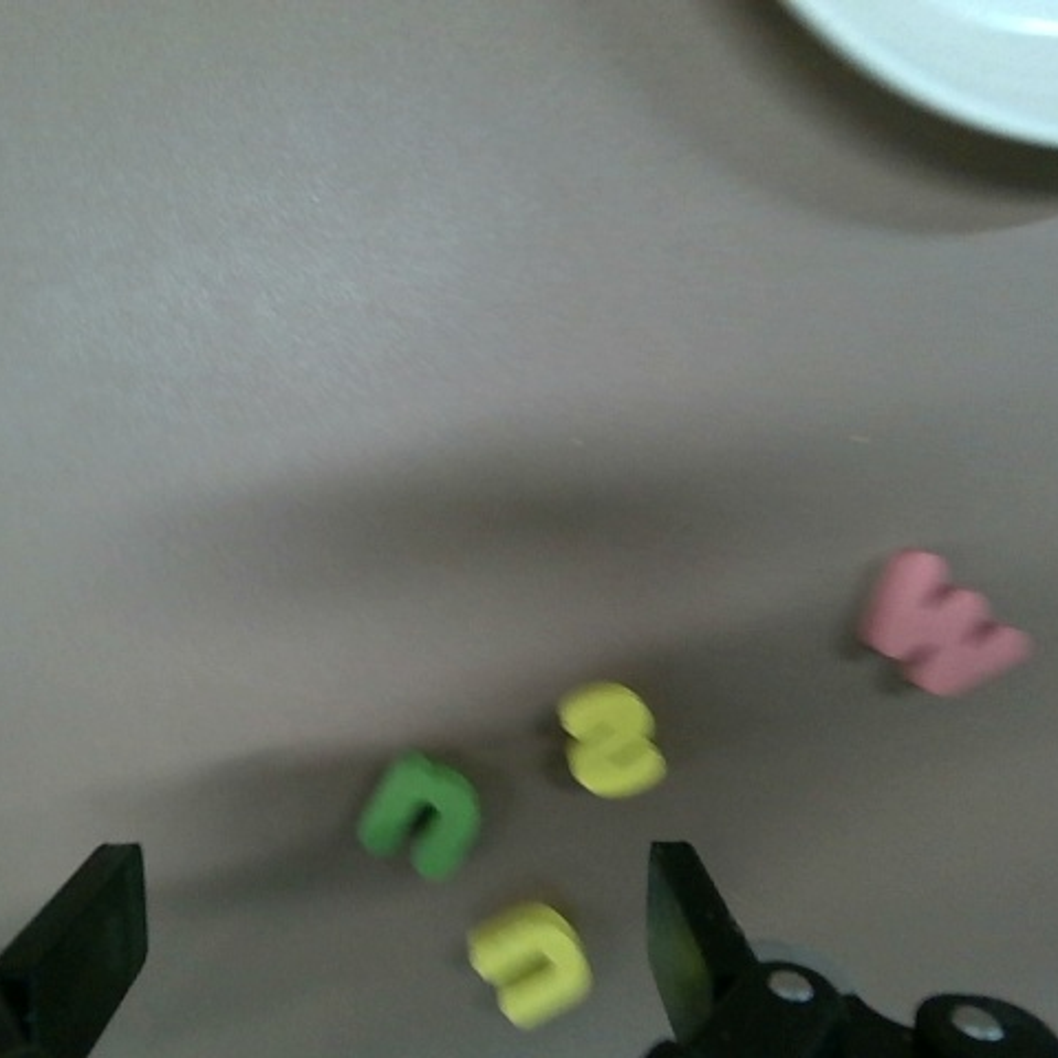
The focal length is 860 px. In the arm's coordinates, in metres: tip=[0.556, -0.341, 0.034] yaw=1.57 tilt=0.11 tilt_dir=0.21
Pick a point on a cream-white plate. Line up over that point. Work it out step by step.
Cream-white plate: at (1041, 71)
Going straight down, the gripper lands at: (403, 782)
Gap right in the picture ≈ 0.131 m
Gap up in the picture ≈ 0.149 m
Picture right, in the arm's axes = (cos(yaw), sin(yaw)) = (cos(1.57), sin(1.57)) = (0.001, 1.000)
Picture up, in the arm's axes = (-sin(yaw), cos(yaw)) = (-1.000, 0.001)
Move = gap right × picture right + gap up × picture up = 0.131 × (0.001, 1.000) + 0.149 × (-1.000, 0.001) = (-0.149, 0.131) m
New position = tip + move = (0.556, -0.341) + (-0.149, 0.131) = (0.407, -0.210) m
Distance to move = √((-0.149)² + 0.131²) = 0.198 m
Lined up to begin with (within 0.02 m)? 0.198 ≥ 0.02, so no
